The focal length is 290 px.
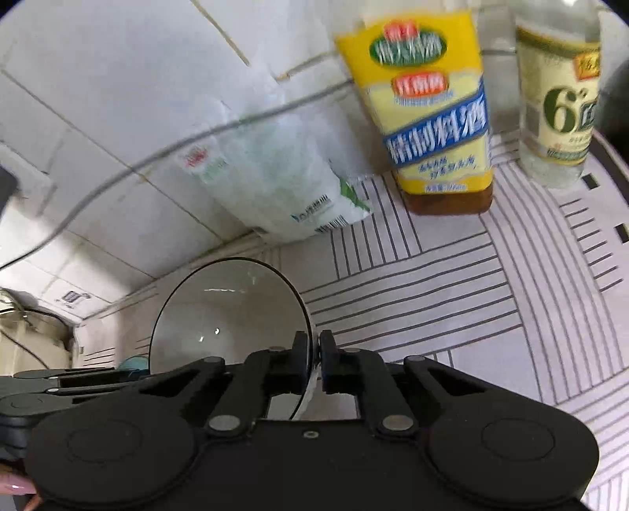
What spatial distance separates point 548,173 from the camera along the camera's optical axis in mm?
168

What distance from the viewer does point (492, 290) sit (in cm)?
18.0

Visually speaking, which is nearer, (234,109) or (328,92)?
(234,109)

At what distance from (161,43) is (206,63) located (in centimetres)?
4.0

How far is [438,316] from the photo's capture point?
192mm

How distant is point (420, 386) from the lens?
0.244 feet

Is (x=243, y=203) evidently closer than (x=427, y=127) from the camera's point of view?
No

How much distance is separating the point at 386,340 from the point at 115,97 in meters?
0.290

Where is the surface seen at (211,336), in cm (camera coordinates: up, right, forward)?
(-4.1, -6.3, 17.5)

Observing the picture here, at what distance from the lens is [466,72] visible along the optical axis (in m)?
0.106

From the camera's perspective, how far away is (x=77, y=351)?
0.473m

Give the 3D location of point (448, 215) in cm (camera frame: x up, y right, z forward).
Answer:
(4.6, 11.4, 22.0)

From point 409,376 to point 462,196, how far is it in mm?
162

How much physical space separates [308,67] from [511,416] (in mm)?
231

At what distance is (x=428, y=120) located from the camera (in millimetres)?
141

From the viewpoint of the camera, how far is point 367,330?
214mm

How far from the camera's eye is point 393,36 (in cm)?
10.0

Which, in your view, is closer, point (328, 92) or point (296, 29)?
point (296, 29)

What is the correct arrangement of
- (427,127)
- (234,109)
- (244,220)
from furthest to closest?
(244,220) > (234,109) > (427,127)

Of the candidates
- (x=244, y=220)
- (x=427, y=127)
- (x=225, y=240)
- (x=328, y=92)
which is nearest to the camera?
(x=427, y=127)

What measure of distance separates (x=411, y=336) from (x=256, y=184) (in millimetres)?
159

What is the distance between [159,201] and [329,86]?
0.206 m

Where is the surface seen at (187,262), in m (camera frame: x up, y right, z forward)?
(0.012, -0.165, 0.368)
